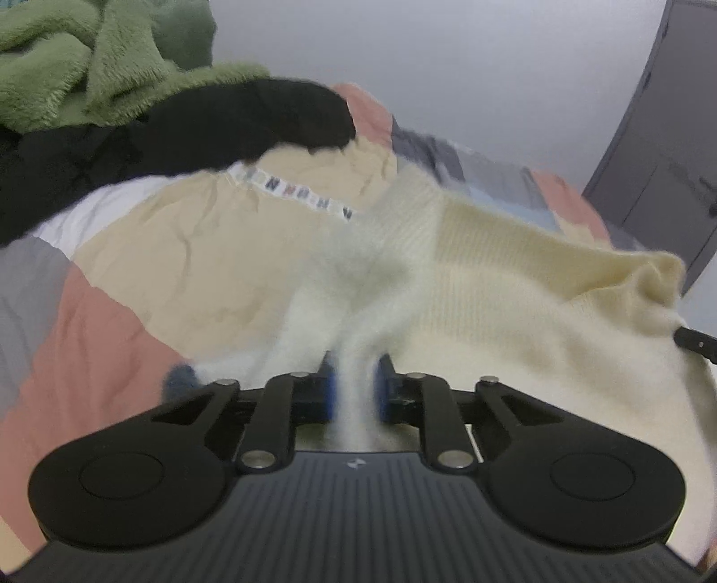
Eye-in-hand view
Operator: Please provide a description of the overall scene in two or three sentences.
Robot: A black gripper in the foreground holds up a piece of cream-coloured fabric above a bed-like surface covered with a multicoloured cloth in beige, grey, white and salmon. Black fabric and a fuzzy green item lie at the upper left. A plain pale wall is in the background, with a grey door or cabinet at the right.
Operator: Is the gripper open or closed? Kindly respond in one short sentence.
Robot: The gripper's fingers are nearly closed, with cream fabric between them.
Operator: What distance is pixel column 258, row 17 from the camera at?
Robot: Roughly 1092mm.
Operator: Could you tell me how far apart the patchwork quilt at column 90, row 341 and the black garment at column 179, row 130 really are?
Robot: Roughly 228mm.
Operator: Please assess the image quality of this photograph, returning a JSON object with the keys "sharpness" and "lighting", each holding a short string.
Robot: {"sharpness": "somewhat soft", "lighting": "dim and fairly even"}
